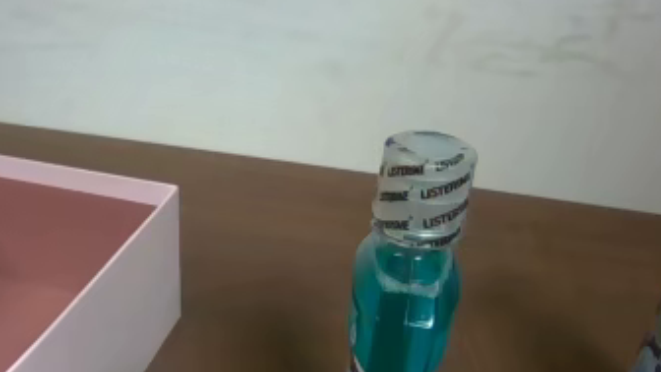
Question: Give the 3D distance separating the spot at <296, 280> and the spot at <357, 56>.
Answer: 237mm.

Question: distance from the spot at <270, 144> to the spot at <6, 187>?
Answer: 302mm.

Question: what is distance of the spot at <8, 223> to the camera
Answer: 387mm.

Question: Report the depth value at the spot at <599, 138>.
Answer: 598mm.

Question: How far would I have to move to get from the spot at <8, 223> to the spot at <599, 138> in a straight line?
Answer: 495mm.

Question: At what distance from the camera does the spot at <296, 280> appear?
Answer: 454mm.

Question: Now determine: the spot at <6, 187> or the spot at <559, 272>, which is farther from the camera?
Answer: The spot at <559, 272>.

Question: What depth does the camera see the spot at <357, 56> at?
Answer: 594mm.

